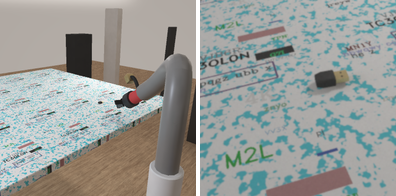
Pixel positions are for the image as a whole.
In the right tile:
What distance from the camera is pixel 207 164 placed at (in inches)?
8.16

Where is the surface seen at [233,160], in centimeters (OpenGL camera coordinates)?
(-4.7, -4.6, -20.6)

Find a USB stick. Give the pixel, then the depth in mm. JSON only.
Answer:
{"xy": [331, 78], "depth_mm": 246}

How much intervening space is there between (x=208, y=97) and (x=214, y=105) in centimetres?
1.5

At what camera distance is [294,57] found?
29.3cm

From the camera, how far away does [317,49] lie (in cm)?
29.9

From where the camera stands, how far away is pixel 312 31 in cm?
32.8

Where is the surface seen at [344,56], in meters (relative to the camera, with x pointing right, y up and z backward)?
(0.047, 0.041, -0.283)

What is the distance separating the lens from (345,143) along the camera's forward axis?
203 mm

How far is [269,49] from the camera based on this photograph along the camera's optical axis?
31.2 cm

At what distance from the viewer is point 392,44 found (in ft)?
0.947

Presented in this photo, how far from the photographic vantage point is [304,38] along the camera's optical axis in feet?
1.046
